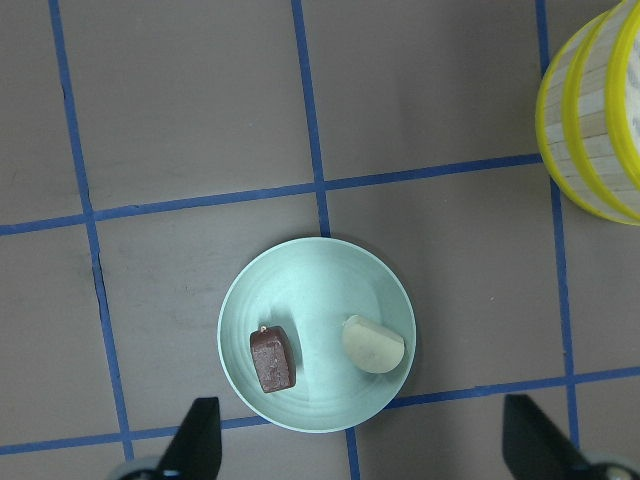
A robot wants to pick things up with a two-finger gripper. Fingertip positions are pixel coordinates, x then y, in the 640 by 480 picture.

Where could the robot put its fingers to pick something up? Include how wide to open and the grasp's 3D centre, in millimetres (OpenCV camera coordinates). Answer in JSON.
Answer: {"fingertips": [[248, 359], [302, 343]], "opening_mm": 57, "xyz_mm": [-48, 112, 475]}

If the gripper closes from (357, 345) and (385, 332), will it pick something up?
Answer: No

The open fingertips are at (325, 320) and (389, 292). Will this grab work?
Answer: No

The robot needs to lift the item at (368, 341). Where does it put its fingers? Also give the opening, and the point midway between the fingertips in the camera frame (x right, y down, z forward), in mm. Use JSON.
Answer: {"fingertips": [[354, 368], [380, 312]], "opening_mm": 65, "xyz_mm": [46, 102, 478]}

